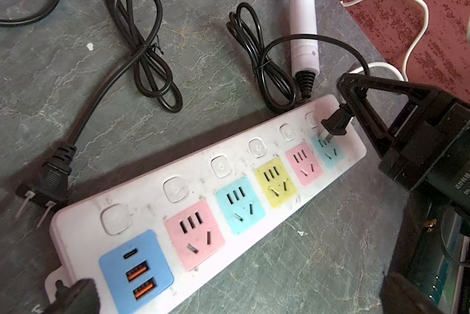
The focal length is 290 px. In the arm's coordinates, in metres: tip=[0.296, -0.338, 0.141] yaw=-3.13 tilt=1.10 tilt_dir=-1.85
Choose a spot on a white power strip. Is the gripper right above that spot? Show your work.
White power strip: at (151, 237)
Spot straight below the gripper: (156, 303)
Offset right in the picture: about -0.009 m
Offset up in the picture: about 0.034 m
Picture right, in the arm's axes = (cos(yaw), sin(yaw)) = (cos(-3.13), sin(-3.13)) = (-1.000, -0.012)
Picture up, in the arm's axes = (-sin(yaw), cos(yaw)) = (0.012, -1.000)
Move = offset right * picture right + offset up * picture up = -0.009 * (-1.000, -0.012) + 0.034 * (0.012, -1.000) = (0.009, -0.034) m
Goal = tip + move = (0.296, -0.338) + (0.009, -0.034) = (0.305, -0.372) m
Length of the move = sqrt(0.009^2 + (-0.034)^2) = 0.035 m
Lined up (within 0.02 m)? 0.035 >= 0.02, so no
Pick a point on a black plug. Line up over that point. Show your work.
Black plug: at (45, 191)
Spot straight below the gripper: (156, 303)
Offset right in the picture: about -0.072 m
Offset up in the picture: about 0.054 m
Picture right, in the arm's axes = (cos(yaw), sin(yaw)) = (cos(-3.13), sin(-3.13)) = (-1.000, -0.012)
Picture up, in the arm's axes = (-sin(yaw), cos(yaw)) = (0.012, -1.000)
Move = offset right * picture right + offset up * picture up = -0.072 * (-1.000, -0.012) + 0.054 * (0.012, -1.000) = (0.073, -0.053) m
Goal = tip + move = (0.296, -0.338) + (0.073, -0.053) = (0.369, -0.391) m
Length of the move = sqrt(0.073^2 + (-0.053)^2) = 0.090 m
Lined up before moving (within 0.02 m)? 0.090 >= 0.02, so no
